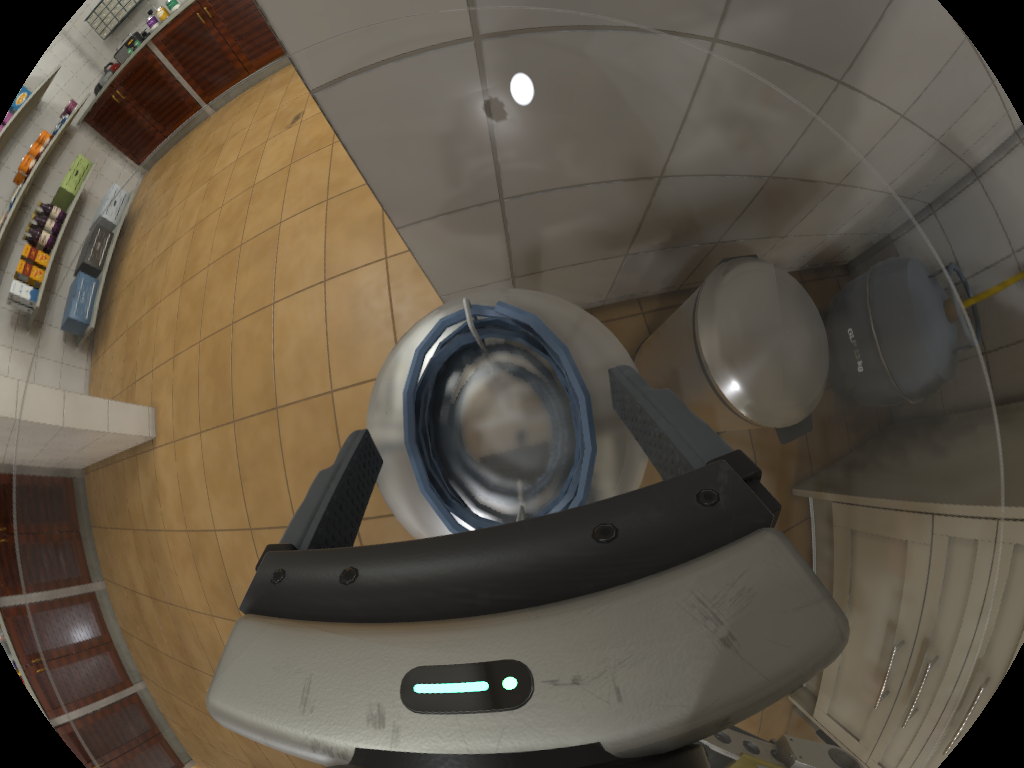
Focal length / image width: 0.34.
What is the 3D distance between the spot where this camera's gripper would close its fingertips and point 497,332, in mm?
48

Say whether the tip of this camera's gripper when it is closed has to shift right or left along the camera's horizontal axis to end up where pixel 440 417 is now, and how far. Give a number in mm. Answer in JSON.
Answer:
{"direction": "left", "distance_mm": 31}

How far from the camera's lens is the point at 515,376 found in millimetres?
198

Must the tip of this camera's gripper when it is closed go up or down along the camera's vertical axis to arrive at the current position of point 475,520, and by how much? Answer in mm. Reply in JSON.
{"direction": "down", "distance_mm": 50}

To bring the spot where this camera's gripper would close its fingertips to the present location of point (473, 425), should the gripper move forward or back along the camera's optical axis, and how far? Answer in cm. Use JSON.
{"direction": "forward", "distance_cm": 4.3}

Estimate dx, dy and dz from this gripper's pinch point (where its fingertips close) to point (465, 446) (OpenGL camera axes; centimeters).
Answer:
(-1.6, -2.0, -4.2)

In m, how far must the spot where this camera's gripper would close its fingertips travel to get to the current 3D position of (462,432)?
0.05

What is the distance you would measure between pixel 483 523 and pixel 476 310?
0.341ft

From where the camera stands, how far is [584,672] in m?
0.03

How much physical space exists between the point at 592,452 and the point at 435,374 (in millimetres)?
98

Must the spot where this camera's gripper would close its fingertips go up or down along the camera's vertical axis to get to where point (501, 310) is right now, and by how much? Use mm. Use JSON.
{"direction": "up", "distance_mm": 49}

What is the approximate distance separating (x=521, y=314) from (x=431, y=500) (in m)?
0.10

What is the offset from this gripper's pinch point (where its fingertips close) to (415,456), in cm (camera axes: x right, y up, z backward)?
(-3.5, -1.9, -0.3)

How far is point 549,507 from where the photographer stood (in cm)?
16.4

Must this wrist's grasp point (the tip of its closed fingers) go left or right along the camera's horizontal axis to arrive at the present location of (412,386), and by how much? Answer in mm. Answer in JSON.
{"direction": "left", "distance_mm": 38}

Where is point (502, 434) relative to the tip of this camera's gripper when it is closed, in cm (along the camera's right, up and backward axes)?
(0.5, -1.3, -4.1)

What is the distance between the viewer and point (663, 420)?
0.335 feet

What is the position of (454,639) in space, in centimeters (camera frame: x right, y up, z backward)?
(-0.9, -3.8, -4.1)

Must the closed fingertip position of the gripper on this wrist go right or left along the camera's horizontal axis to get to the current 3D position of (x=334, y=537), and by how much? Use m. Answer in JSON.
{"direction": "left", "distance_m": 0.049}

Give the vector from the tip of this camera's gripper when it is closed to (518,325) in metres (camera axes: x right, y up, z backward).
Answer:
(0.013, 0.044, -0.016)
